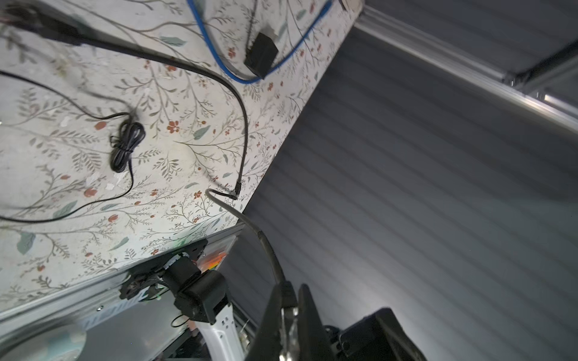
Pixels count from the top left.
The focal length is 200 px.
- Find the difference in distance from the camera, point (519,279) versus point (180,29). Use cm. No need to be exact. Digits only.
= 30
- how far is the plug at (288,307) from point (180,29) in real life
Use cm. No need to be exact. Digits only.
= 27
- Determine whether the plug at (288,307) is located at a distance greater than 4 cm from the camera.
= Yes
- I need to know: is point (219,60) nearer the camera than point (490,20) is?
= Yes
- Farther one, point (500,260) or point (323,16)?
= point (500,260)
